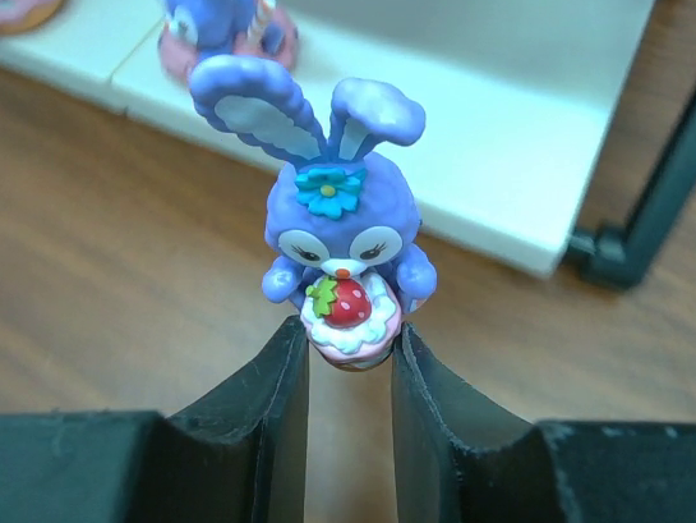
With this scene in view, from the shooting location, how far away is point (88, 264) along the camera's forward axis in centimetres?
23.9

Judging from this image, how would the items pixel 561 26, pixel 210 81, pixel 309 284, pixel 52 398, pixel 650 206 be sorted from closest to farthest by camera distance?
pixel 210 81
pixel 309 284
pixel 650 206
pixel 52 398
pixel 561 26

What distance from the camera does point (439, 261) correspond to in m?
0.23

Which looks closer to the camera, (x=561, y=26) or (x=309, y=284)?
(x=309, y=284)

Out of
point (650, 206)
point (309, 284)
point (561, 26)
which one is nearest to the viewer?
point (309, 284)

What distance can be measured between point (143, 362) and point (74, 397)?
0.104ft

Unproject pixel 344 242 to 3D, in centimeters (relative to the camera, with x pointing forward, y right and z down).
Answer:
(11.2, -0.1, -0.4)

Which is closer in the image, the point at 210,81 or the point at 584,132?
the point at 210,81

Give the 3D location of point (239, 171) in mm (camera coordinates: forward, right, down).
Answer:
(254, -55, -45)

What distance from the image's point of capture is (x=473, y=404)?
0.271ft

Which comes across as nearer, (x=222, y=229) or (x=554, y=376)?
(x=554, y=376)

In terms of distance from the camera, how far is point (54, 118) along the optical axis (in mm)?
280

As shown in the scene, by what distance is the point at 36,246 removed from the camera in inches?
9.67

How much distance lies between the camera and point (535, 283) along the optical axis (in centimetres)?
21.7

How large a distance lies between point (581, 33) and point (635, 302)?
0.13 meters

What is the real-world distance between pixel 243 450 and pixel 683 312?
21.5 cm

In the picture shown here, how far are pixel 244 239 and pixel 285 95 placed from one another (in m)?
0.16

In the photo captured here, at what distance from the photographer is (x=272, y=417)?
0.08 metres

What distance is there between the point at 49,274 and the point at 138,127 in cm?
9.0

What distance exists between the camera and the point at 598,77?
8.98 inches

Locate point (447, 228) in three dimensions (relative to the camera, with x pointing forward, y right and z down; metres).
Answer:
(0.215, 0.043, -0.014)

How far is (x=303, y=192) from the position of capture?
105 mm

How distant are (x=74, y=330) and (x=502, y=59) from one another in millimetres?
233
